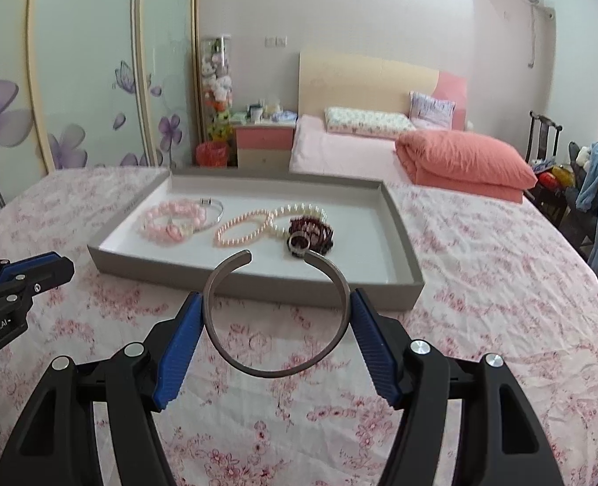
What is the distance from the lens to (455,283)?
0.846 feet

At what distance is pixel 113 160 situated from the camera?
45.63 inches

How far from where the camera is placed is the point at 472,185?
1.060m

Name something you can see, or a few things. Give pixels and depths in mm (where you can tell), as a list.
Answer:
- pink floral cloth (477, 292): 246 mm
- tray (261, 288): 219 mm
- open silver cuff bangle (274, 369)
- orange quilt (464, 160): 1016 mm
- nightstand (265, 144): 1950 mm

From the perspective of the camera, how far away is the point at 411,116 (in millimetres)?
1894

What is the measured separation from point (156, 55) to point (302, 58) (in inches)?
43.75

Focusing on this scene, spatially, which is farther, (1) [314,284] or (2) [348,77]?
(2) [348,77]

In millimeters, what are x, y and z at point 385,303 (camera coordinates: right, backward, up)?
(74, -221, -52)

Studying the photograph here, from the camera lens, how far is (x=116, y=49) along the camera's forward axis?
3.017 ft

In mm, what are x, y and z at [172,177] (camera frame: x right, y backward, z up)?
(-197, -384, 101)

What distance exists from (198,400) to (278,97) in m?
2.309

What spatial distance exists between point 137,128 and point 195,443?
5.574ft

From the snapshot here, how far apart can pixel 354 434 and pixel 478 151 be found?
1.313m

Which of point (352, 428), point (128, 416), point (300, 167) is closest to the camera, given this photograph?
point (128, 416)

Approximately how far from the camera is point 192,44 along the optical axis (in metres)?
1.691

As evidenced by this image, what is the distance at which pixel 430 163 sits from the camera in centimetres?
104.8

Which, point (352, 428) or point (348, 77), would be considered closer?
point (352, 428)

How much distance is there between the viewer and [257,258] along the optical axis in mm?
276
